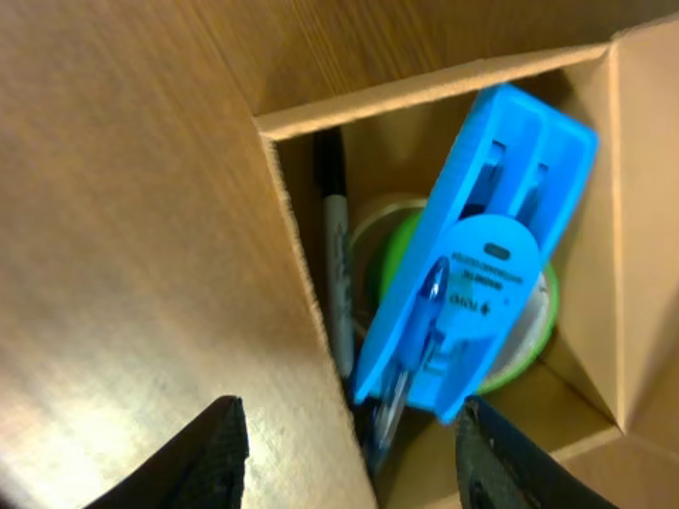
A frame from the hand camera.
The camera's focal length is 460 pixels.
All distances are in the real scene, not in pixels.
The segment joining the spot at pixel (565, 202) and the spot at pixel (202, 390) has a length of 0.23 metres.
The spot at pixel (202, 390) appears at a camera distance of 0.29 metres.
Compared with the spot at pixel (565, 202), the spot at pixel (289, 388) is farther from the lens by 0.12 metres.
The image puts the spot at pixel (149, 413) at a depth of 0.29 metres.
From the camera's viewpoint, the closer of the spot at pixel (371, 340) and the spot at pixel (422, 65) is the spot at pixel (371, 340).
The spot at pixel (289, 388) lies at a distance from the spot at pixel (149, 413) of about 0.09 metres.
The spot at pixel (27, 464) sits 0.28 metres from the camera.
